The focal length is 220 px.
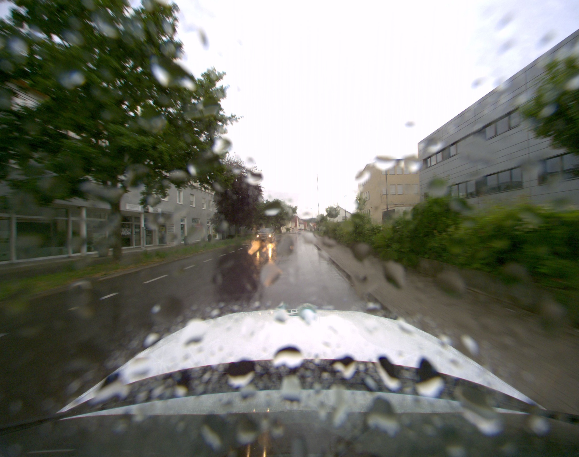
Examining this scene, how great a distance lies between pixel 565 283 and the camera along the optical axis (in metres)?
3.01

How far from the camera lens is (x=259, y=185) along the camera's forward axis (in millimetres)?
25959

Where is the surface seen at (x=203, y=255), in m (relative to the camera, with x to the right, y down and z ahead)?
(-5.21, 1.61, 12.54)

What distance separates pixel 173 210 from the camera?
21862 mm

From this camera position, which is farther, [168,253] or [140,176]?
[168,253]

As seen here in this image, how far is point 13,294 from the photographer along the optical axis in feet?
15.5

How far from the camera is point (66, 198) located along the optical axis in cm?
608

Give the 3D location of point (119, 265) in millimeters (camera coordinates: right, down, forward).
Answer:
(-6426, 1396, 7989)

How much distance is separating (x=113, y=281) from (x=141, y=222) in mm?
13521

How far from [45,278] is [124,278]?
2.27 meters

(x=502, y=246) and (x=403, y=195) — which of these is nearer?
(x=502, y=246)

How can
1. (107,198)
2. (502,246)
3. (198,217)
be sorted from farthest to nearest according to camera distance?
(198,217), (107,198), (502,246)

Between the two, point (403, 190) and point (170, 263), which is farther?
point (403, 190)

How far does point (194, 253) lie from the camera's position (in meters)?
12.7

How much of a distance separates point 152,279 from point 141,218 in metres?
14.3

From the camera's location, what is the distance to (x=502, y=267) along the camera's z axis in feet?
12.9

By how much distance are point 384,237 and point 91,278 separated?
384 inches

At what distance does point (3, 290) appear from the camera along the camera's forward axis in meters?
4.76

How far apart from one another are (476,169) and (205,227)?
30.3 m

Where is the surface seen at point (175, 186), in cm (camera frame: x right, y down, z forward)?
(-631, -214, 1155)

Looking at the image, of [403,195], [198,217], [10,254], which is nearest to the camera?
[10,254]

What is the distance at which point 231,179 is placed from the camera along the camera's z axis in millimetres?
11328

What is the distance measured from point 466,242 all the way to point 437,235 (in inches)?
31.6
